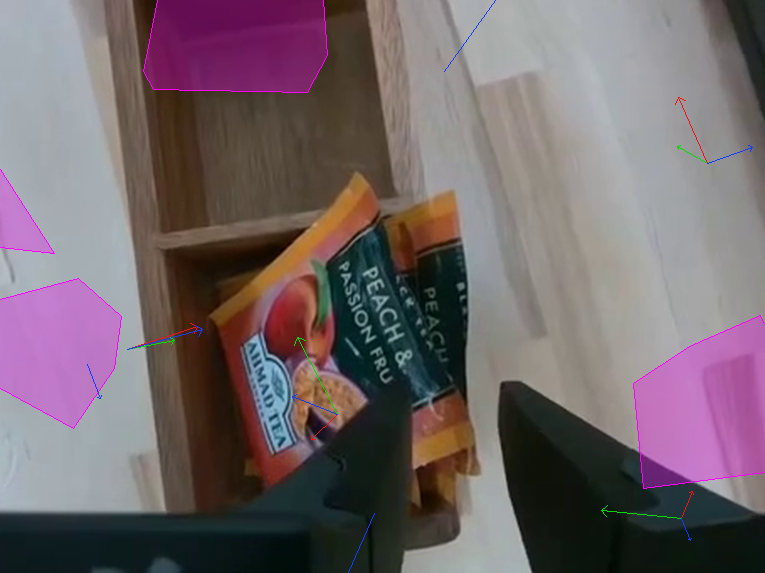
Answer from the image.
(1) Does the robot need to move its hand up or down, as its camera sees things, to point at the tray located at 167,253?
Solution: up
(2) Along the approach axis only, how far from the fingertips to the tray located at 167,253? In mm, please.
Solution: ~44 millimeters
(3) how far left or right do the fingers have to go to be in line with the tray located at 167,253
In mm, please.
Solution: 74 millimeters to the left
